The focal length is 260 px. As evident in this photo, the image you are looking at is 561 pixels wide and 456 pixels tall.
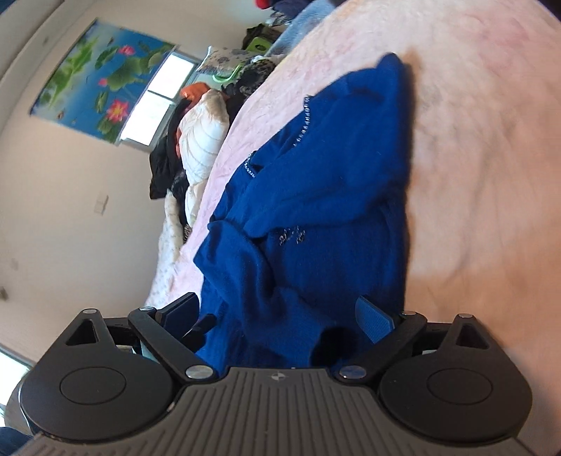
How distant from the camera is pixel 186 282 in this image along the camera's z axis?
63.9 cm

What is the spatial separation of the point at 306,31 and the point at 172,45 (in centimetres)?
216.1

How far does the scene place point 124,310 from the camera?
1970 millimetres

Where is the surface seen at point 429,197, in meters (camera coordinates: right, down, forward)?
(0.088, -0.022, 0.133)

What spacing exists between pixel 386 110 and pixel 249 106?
0.592m

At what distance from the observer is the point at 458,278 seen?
0.346ft

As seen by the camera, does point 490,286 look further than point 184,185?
No

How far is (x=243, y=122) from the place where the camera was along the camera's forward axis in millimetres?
649

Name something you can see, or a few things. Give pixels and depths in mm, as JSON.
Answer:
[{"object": "pink bedspread", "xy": [473, 146], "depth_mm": 111}]

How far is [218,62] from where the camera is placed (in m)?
1.843

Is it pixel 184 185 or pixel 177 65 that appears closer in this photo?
pixel 184 185

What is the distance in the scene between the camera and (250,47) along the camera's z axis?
1.947 metres

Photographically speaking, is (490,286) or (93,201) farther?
(93,201)

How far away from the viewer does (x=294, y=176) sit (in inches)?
10.23

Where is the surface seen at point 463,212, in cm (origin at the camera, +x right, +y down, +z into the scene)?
(9.7, -1.2, 11.2)

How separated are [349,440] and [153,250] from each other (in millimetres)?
2311

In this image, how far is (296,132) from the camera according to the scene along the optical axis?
0.316m

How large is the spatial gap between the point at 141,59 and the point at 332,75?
253.3cm
